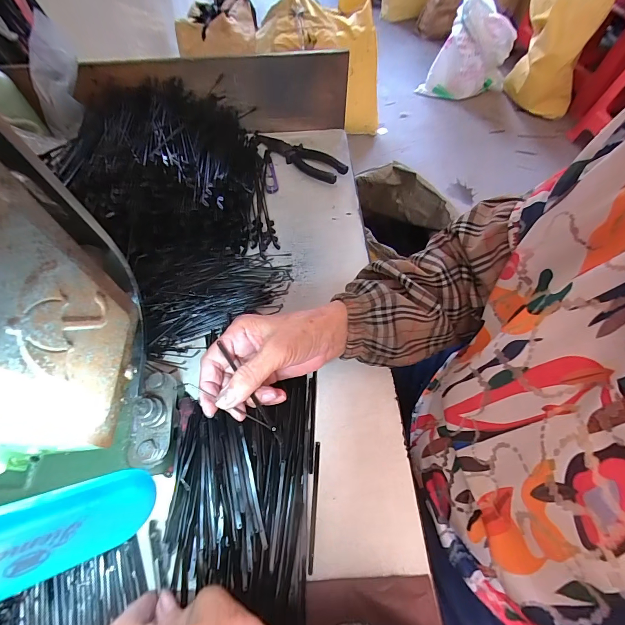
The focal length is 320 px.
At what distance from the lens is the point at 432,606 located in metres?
0.248

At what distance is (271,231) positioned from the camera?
44.7 cm

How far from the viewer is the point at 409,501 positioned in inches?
11.10

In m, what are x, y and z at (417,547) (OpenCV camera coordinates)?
(0.087, 0.195, 0.265)

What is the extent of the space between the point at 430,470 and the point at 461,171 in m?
1.752

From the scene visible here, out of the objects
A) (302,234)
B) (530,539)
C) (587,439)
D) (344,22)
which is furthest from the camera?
(344,22)

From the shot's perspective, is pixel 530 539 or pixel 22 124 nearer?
pixel 530 539

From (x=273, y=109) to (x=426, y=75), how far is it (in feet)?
7.280

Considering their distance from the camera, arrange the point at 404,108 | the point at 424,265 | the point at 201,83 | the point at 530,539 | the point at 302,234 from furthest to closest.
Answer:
the point at 404,108 → the point at 201,83 → the point at 302,234 → the point at 424,265 → the point at 530,539

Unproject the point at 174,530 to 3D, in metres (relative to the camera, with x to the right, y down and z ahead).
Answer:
(-0.114, 0.181, 0.266)

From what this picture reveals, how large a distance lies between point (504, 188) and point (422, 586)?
191.0cm

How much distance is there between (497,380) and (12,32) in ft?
2.824

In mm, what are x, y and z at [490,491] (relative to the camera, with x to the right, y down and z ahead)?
(149, 150, 268)

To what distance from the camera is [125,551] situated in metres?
0.264

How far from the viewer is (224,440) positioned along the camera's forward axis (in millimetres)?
292

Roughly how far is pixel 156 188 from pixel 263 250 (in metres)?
0.149

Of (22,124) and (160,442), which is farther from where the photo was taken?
(22,124)

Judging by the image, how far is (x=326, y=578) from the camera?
0.843 feet

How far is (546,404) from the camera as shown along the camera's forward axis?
0.227m

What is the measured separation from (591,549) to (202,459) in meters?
0.278

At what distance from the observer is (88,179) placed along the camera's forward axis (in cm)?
39.1

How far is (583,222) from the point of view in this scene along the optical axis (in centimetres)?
21.0

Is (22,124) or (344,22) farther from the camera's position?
(344,22)
